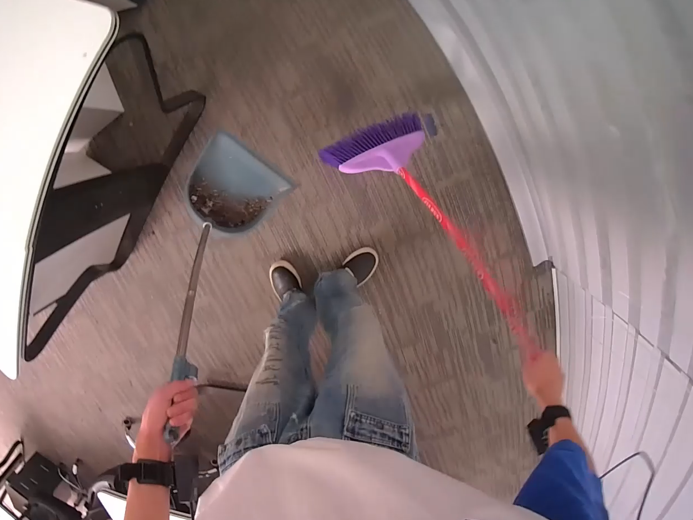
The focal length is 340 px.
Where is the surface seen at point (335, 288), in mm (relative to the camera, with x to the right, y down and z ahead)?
(-34, 85, 1041)

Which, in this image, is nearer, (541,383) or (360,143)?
(541,383)

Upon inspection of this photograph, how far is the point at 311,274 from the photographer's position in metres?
1.220

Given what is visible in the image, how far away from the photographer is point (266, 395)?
0.569m

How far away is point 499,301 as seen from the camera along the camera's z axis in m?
1.293

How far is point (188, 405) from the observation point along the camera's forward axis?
1.312 feet

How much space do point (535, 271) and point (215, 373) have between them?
4.677ft

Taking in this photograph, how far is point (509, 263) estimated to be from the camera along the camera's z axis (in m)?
1.241

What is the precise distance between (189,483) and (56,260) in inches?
37.01

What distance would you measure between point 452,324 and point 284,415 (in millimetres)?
952

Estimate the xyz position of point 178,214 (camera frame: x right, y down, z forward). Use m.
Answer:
(-0.626, -0.182, 1.172)

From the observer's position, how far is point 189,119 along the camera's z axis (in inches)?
41.87

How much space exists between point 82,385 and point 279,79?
6.250 feet

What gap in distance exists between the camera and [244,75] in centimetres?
105.0

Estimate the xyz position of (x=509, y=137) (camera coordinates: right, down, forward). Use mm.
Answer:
(576, -432, 1049)

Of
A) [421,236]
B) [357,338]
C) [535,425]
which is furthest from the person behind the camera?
[421,236]

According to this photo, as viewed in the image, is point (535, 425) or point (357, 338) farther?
point (357, 338)

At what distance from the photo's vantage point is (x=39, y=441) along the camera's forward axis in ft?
5.645

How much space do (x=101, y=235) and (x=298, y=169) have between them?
750 millimetres

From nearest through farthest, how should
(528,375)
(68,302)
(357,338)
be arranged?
(528,375), (357,338), (68,302)

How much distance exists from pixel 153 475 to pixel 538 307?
1.432 metres

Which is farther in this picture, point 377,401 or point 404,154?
point 404,154

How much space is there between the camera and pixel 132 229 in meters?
1.156
